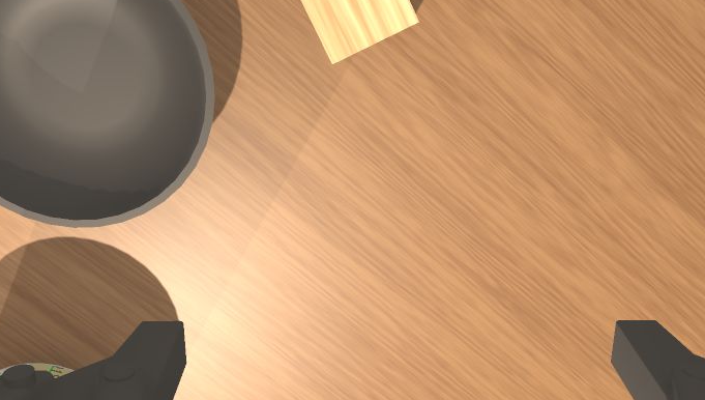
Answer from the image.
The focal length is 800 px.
**How do the block at (x=353, y=7) and point (x=403, y=217) compare, which is closer to the camera?**
The block at (x=353, y=7) is nearer.

**How do point (x=125, y=374) and the bowl at (x=67, y=90) compare, which is closer to the camera?**
Point (x=125, y=374) is nearer.

**Check whether the distance from the camera to point (x=362, y=227) is below 10 centimetres. Yes or no?**
no

**How far does point (x=392, y=134) lie from the point of view of this shot? Measure in centimeters.**
31.1 centimetres, roughly.

**Would you say point (x=536, y=121) lies more than 10 centimetres from where the camera is? Yes or no?**
yes

**Can you measure the block at (x=353, y=7) to the bowl at (x=67, y=90)? Measure in centimeters.**
It comes to 11.3 centimetres.

**From point (x=534, y=67), how far is point (x=545, y=26)? Measure in centimeters.**
It's about 1.6 centimetres.

